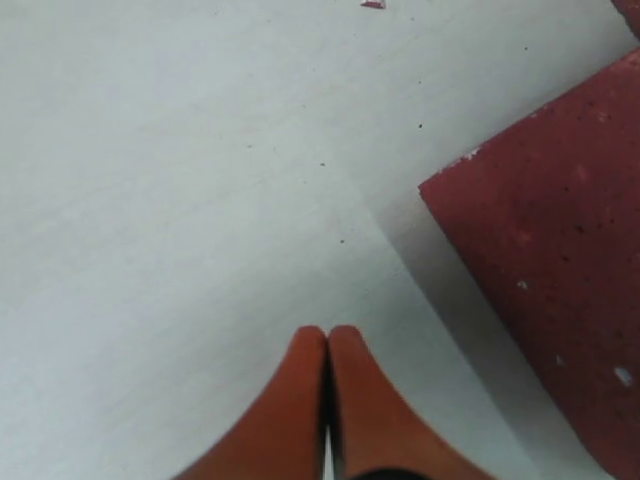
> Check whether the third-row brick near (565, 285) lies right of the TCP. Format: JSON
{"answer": true}
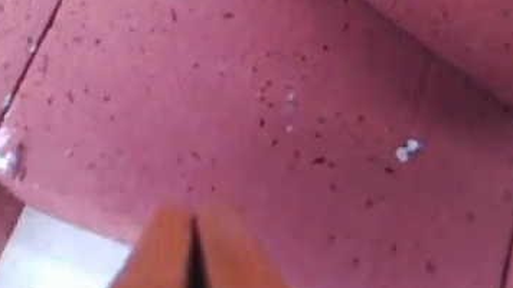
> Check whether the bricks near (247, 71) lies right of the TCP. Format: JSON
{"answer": true}
